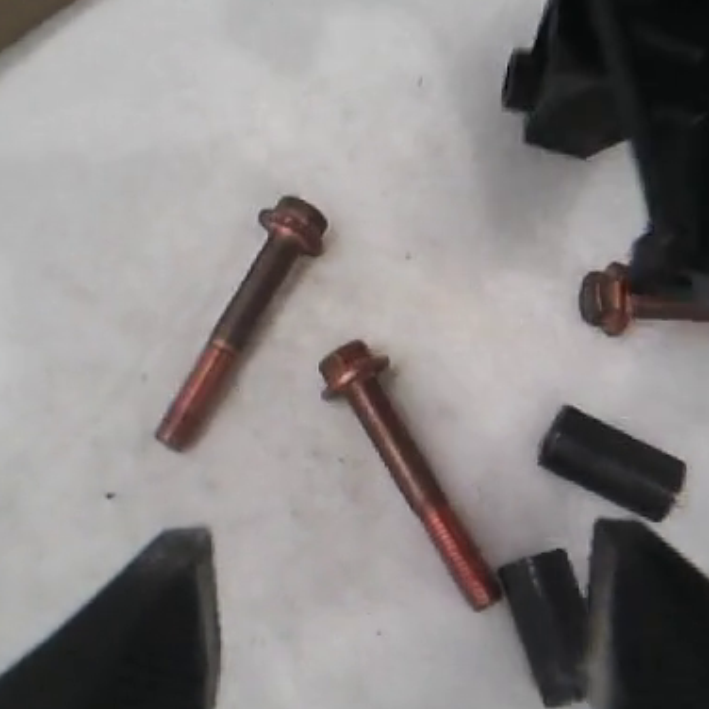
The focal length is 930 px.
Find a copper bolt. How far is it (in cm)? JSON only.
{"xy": [349, 372], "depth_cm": 23.9}
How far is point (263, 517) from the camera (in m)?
0.239
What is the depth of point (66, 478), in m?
0.238
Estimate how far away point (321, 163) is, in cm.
27.6
